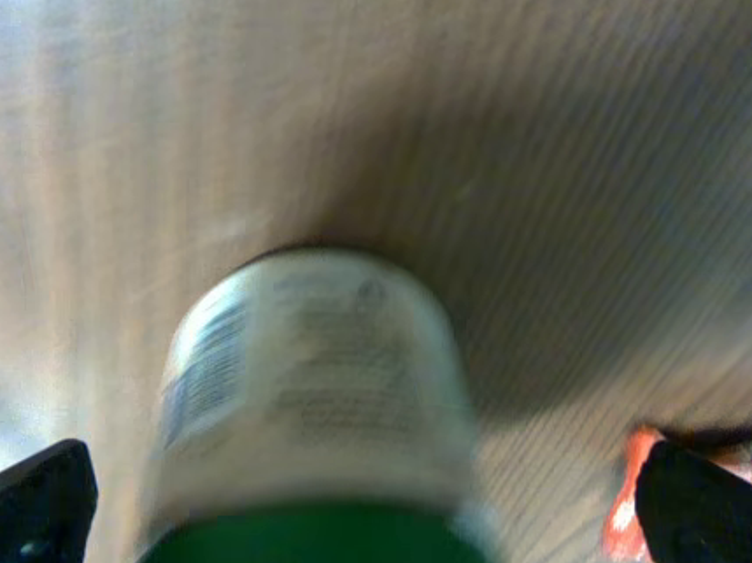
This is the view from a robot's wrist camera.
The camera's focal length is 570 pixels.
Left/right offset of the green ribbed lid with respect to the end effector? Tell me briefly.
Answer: Around 0.005 m to the left.
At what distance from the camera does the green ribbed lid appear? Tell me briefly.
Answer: About 0.075 m from the camera.
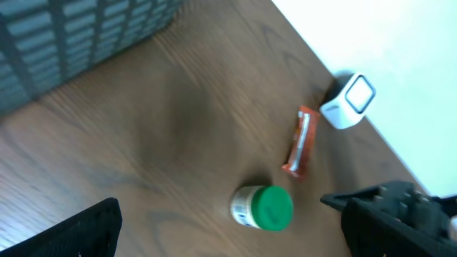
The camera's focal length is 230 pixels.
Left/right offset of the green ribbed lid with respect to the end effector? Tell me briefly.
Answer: Around 0.064 m to the right.
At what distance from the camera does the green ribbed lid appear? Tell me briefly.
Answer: About 0.347 m from the camera.
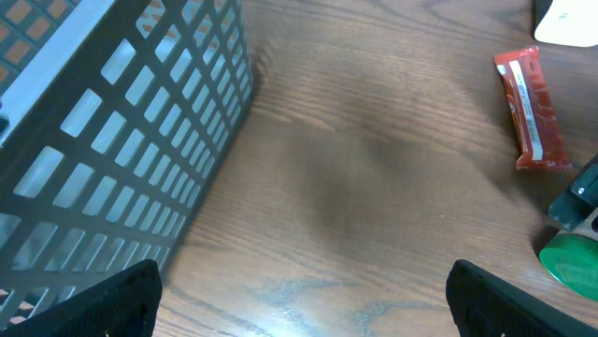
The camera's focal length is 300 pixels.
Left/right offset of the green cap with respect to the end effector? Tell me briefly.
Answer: Around 0.259 m to the right.
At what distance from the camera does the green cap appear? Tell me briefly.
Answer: About 0.289 m from the camera.
